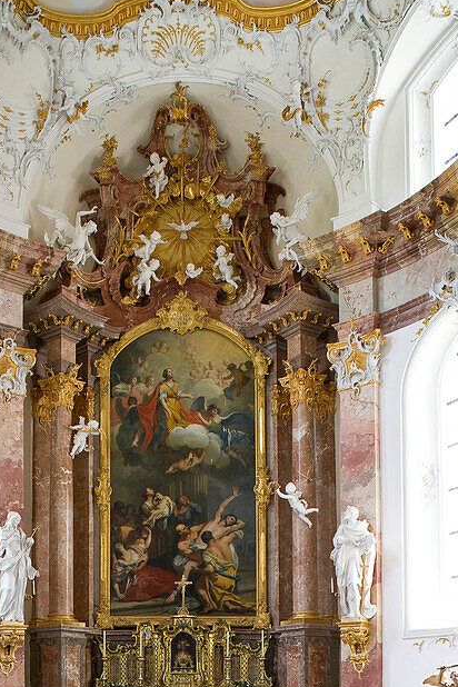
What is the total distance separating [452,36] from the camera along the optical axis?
20.0 metres

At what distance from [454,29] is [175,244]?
5.87m

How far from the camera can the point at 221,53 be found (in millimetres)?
21640

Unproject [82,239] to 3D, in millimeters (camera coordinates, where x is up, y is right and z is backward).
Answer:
(1698, -2387, -22138)

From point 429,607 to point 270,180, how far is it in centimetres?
753

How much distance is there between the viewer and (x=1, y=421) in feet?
66.9

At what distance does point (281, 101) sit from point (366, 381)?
4.73m

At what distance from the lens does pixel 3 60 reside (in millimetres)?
20924

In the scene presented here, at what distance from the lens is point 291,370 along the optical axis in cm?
2164

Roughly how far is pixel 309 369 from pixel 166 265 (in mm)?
3168

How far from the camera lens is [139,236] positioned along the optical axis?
22.6m

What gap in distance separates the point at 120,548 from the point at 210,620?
1821 millimetres

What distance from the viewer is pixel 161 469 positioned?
21834 millimetres

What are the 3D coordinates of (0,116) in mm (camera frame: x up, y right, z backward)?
(3554, -3569, -21095)

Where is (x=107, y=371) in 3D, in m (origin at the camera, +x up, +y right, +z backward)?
(-0.46, -1.99, -22.26)

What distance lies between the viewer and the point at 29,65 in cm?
2121

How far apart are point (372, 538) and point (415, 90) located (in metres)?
6.79

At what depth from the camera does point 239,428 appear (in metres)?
22.1
